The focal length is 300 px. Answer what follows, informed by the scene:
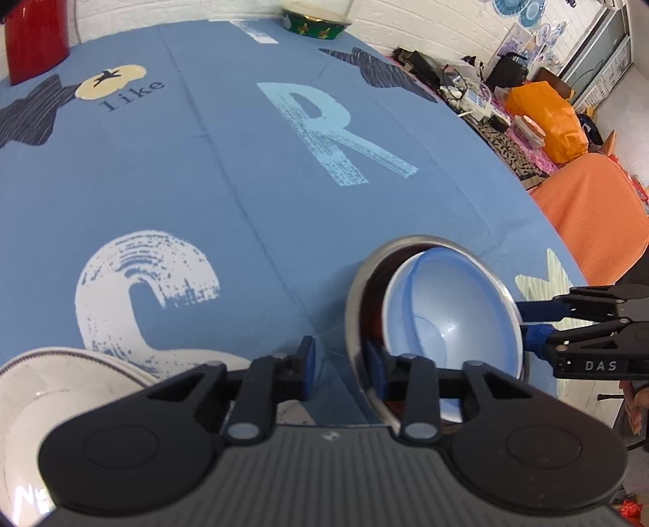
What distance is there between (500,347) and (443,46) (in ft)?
3.846

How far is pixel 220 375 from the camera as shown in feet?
0.293

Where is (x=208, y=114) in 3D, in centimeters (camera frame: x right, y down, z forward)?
(-13.5, -16.5, 27.2)

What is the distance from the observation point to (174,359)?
0.157m

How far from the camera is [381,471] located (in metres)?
0.048

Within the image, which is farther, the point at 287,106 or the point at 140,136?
the point at 287,106

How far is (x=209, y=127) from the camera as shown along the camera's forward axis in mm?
263

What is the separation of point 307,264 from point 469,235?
0.188 meters

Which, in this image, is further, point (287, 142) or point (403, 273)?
point (287, 142)

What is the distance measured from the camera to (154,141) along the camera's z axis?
232 mm

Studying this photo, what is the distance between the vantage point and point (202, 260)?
0.637ft

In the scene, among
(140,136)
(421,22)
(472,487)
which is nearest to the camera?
(472,487)

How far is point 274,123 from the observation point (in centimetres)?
29.5

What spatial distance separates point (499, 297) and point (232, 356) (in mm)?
178

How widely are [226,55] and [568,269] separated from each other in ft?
2.052

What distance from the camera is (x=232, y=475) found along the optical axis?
4.4 centimetres

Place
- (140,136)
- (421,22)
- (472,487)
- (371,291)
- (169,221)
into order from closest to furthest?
(472,487), (371,291), (169,221), (140,136), (421,22)

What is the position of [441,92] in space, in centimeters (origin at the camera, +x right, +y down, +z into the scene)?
(31.9, -53.5, 76.1)

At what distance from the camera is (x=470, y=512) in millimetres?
35

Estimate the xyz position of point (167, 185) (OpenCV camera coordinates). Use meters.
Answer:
(-0.137, -0.068, 0.214)

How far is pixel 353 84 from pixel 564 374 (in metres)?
0.461

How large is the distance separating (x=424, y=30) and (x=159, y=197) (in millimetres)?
1046

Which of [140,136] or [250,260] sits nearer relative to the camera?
[250,260]
